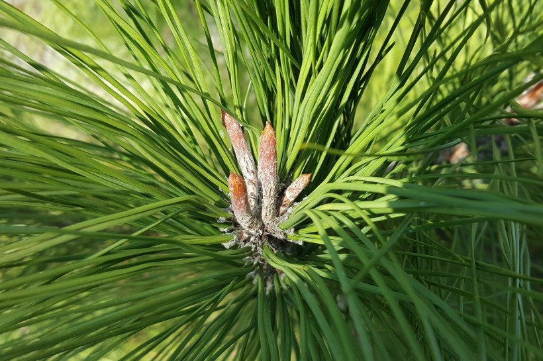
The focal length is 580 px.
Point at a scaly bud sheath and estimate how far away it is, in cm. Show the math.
Pixel: (244, 158)
Edge pixels: (224, 110), (257, 212)
Size in pixels = sqrt((257 - 224)^2 + (212 - 110)^2) = 107 px
Actual size ≈ 3.4 cm
Depth = focal length * actual size / size in pixels = 580 * 3.4 / 107 = 18.4 cm
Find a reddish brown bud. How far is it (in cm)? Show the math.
Pixel: (267, 173)
Edge pixels: (267, 122), (269, 222)
Size in pixels = sqrt((269 - 267)^2 + (222 - 122)^2) = 100 px
Actual size ≈ 3.0 cm
Depth = focal length * actual size / size in pixels = 580 * 3.0 / 100 = 17.4 cm
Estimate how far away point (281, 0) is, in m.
0.158
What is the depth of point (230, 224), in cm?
18.9
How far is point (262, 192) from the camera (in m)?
0.181
